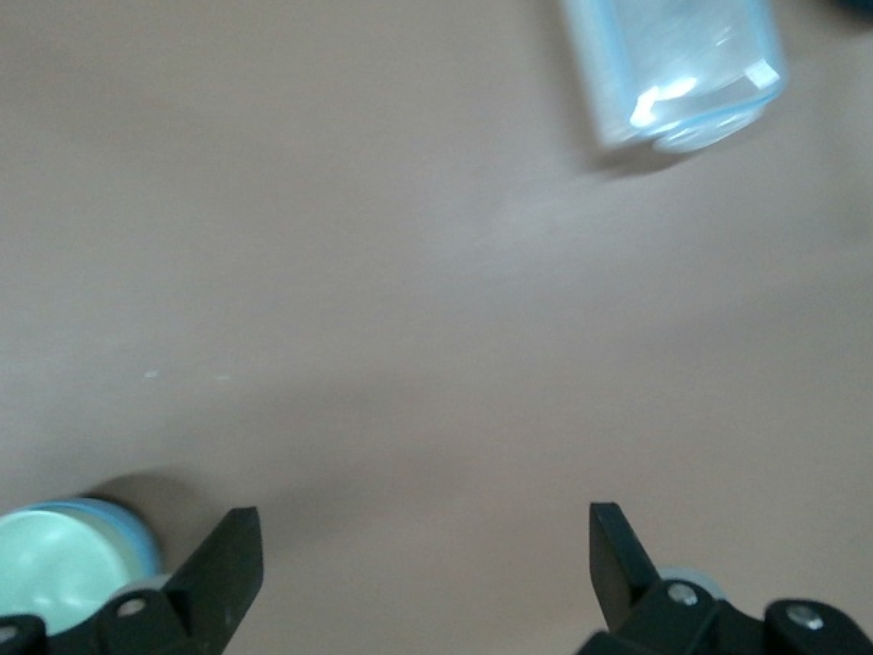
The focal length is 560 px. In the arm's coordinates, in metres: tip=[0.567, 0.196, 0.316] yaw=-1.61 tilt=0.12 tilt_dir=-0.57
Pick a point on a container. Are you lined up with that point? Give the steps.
Container: pixel (669, 51)
Going straight down, the gripper lands at: (426, 376)
Gap right in the image ~ 0.195 m
Gap up in the image ~ 0.260 m
Image right, in the arm's axes = (cos(yaw), sin(yaw)) = (cos(-1.61), sin(-1.61)) = (-0.039, -0.999)
Image up, in the arm's axes = (-sin(yaw), cos(yaw)) = (0.999, -0.039)
Move = gap right * image right + gap up * image up = 0.195 * (-0.039, -0.999) + 0.260 * (0.999, -0.039) = (0.252, -0.205) m
Goal = tip + move = (0.567, 0.196) + (0.252, -0.205) = (0.819, -0.009) m
Distance to move = sqrt(0.252**2 + (-0.205)**2) = 0.325 m
Lined up (within 0.02 m)? 0.325 >= 0.02, so no
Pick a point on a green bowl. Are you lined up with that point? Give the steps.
Green bowl: pixel (51, 569)
Going straight down, the gripper lands at: (426, 376)
Gap right in the image ~ -0.277 m
Gap up in the image ~ -0.130 m
Image right, in the arm's axes = (cos(yaw), sin(yaw)) = (cos(-1.61), sin(-1.61)) = (-0.039, -0.999)
Image up, in the arm's axes = (-sin(yaw), cos(yaw)) = (0.999, -0.039)
Move = gap right * image right + gap up * image up = -0.277 * (-0.039, -0.999) + (-0.130) * (0.999, -0.039) = (-0.119, 0.282) m
Goal = tip + move = (0.567, 0.196) + (-0.119, 0.282) = (0.448, 0.478) m
Distance to move = sqrt((-0.119)**2 + 0.282**2) = 0.306 m
Lined up (within 0.02 m)? 0.306 >= 0.02, so no
